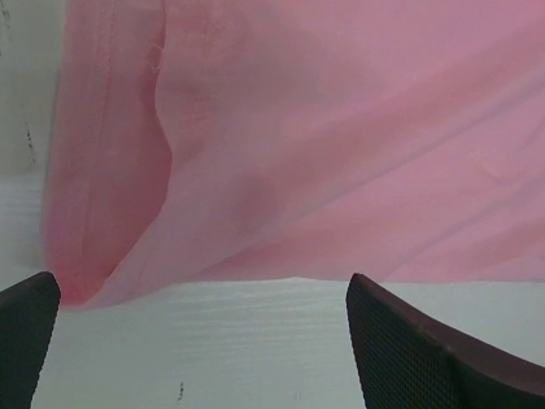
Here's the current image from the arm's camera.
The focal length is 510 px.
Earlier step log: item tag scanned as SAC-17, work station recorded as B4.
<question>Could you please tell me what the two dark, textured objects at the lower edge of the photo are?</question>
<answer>They appear to be the fingers of the gripper.</answer>
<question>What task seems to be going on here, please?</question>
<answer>Handling or folding a cloth</answer>
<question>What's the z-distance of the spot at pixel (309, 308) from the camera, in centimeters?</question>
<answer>~26.4 cm.</answer>
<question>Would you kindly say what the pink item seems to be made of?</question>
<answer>It seems to be made of a thin, soft fabric.</answer>
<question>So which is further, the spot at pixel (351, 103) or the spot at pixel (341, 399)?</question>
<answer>The spot at pixel (341, 399).</answer>
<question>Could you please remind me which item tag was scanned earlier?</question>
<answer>SAC-17</answer>
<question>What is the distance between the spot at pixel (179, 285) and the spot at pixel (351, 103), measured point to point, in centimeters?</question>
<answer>~10.6 cm.</answer>
